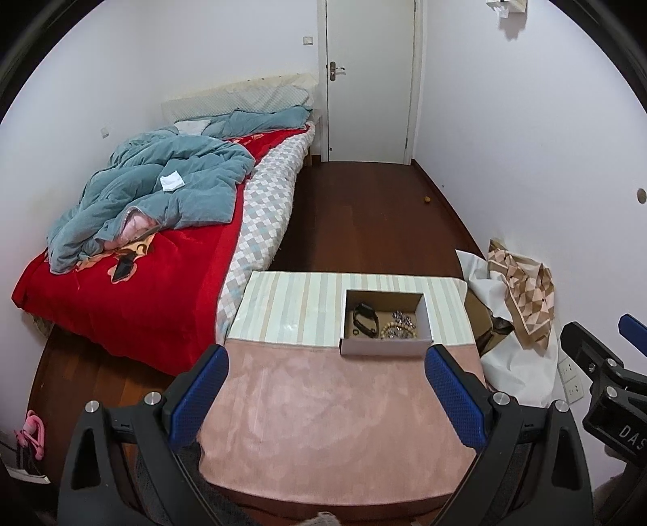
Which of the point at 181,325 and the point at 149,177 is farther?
the point at 149,177

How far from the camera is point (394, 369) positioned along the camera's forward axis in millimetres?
467

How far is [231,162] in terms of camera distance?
34.82 inches

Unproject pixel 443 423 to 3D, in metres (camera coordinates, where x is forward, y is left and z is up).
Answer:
(0.375, -0.228, -0.288)

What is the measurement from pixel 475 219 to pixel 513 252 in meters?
0.432

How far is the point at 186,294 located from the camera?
20.81 inches

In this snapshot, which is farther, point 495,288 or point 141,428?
point 495,288

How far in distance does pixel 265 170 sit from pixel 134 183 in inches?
24.22

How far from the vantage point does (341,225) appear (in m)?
1.575

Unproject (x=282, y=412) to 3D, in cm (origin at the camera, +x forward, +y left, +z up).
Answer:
(40.7, 8.1, -25.8)

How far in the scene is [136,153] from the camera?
0.890 metres

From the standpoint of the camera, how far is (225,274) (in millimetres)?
593

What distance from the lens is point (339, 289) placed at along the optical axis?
2.023 feet

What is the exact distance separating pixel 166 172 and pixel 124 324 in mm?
665

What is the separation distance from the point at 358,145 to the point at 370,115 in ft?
1.166

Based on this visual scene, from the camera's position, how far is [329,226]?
1567 mm

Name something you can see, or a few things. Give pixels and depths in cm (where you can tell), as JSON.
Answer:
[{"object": "desk", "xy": [324, 425], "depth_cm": 39.1}, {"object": "small white cardboard box", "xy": [384, 347], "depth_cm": 45.7}, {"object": "black band", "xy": [366, 320]}, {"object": "striped cloth", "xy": [294, 308], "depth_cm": 57.7}, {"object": "crumpled blue-grey quilt", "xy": [161, 194], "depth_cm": 73.3}, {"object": "bed", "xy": [133, 300], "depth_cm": 52.6}]

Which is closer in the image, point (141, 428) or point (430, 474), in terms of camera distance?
point (141, 428)
